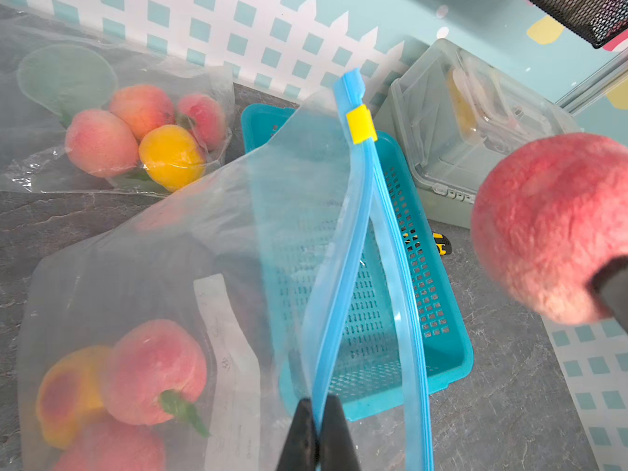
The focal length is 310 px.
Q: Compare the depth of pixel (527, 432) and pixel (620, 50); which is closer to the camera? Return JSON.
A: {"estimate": "pixel (527, 432)"}
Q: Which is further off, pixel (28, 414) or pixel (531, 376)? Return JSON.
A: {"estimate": "pixel (531, 376)"}
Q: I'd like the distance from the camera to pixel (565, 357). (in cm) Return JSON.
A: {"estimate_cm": 66.8}
